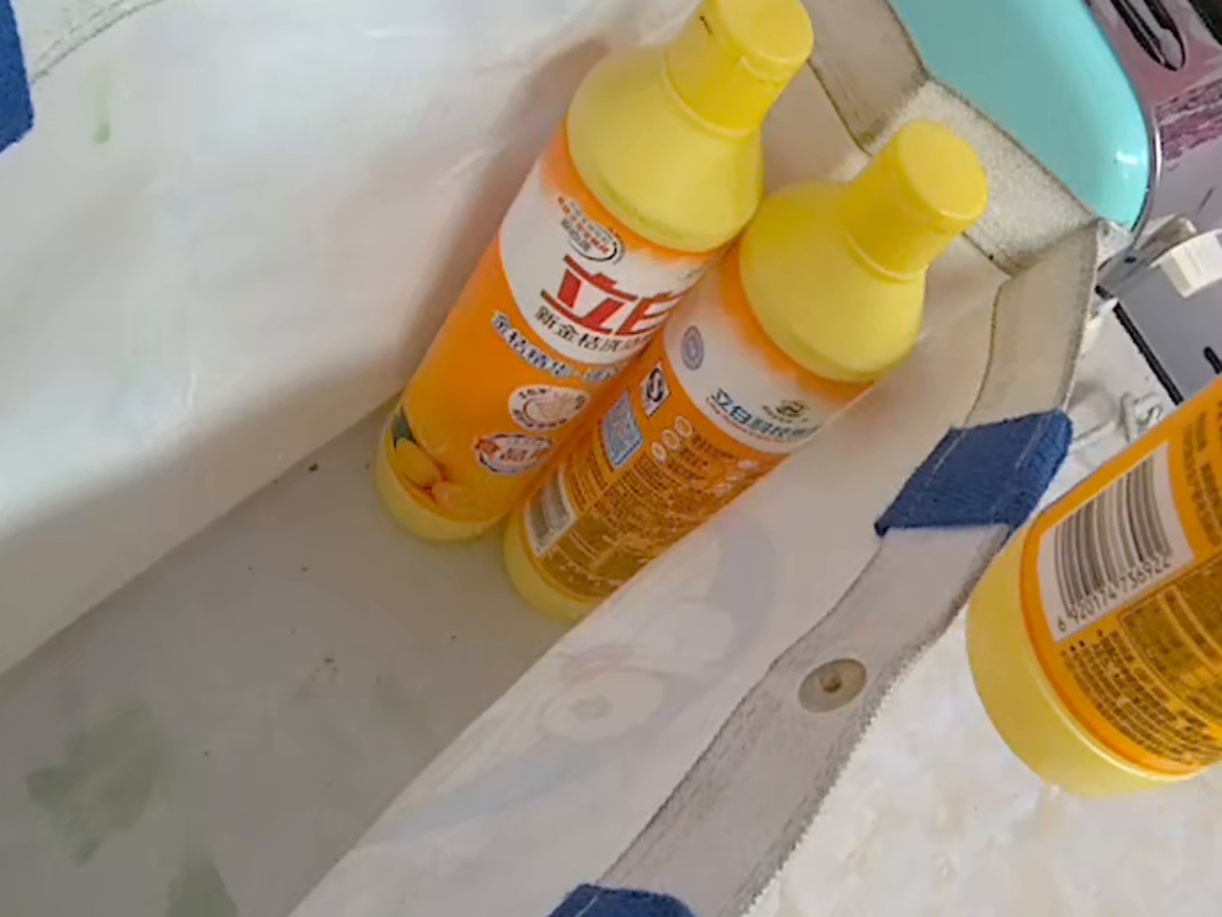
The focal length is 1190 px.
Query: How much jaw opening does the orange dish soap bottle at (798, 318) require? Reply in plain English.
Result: Looks like 5.1 centimetres.
